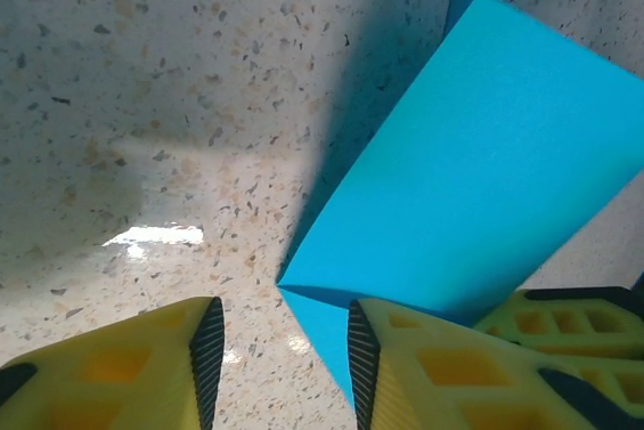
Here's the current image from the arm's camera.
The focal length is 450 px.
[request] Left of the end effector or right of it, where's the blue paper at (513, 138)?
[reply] Right
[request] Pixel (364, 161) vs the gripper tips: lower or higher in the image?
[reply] Higher
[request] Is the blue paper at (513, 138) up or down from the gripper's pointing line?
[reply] Up
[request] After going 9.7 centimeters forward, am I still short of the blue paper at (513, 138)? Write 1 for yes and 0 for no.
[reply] 0
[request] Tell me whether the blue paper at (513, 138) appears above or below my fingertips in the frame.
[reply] Above
